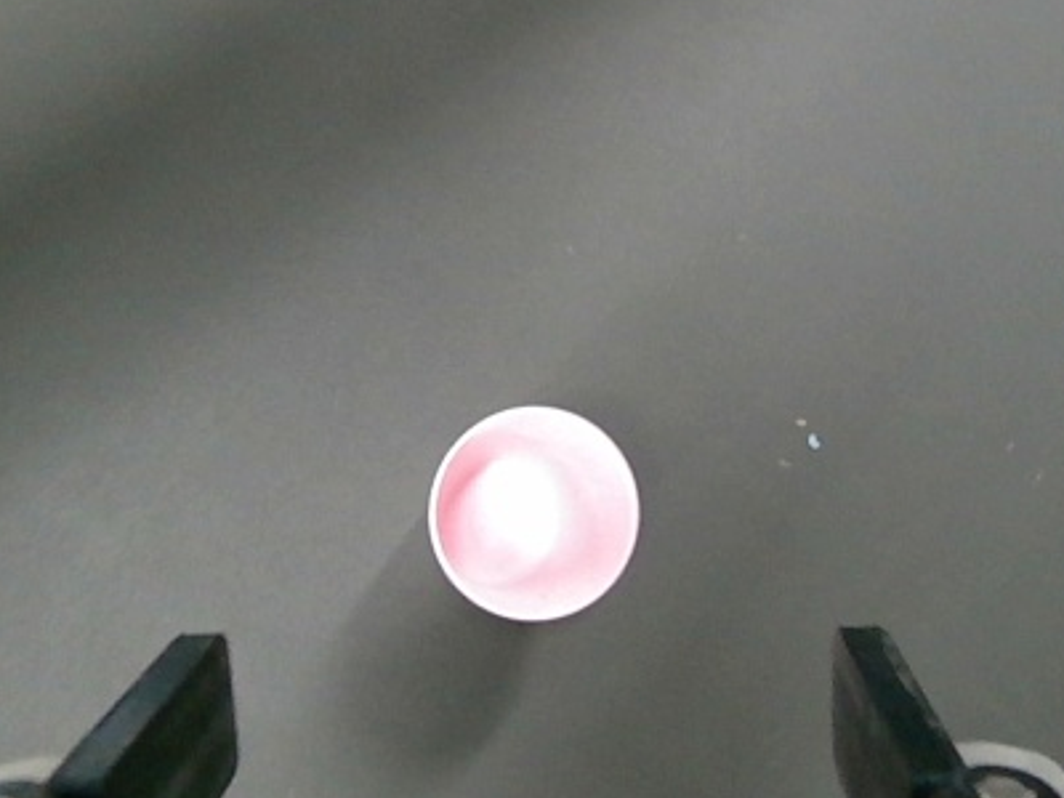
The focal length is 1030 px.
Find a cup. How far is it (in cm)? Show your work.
Pixel: (533, 512)
Edge pixels: (533, 408), (533, 621)
Apparent size = 621 - 408 = 213 px
Physical size ≈ 7.6 cm
Distance = focal length * physical size / apparent size = 1030 * 7.6 / 213 = 36.8 cm
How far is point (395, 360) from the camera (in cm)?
45.0
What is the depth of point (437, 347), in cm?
45.7
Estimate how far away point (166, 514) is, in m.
0.409
